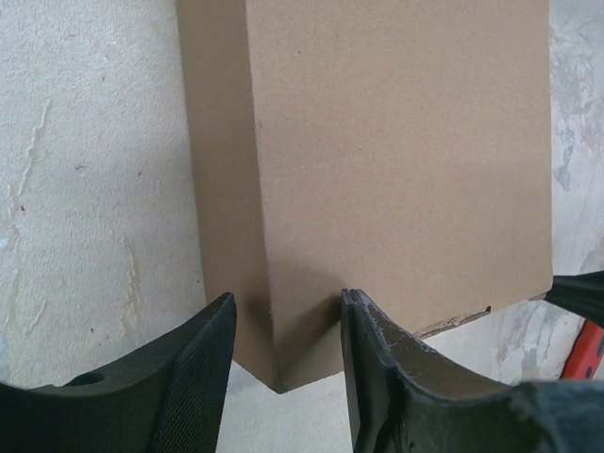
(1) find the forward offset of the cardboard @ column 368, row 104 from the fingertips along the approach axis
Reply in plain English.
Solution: The fingertips would come level with the cardboard @ column 368, row 104 after a forward move of 6.1 cm.
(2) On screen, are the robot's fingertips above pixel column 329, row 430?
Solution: Yes.
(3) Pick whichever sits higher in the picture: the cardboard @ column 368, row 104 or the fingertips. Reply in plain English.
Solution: The cardboard @ column 368, row 104 is higher in the picture.
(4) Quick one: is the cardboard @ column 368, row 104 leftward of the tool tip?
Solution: no
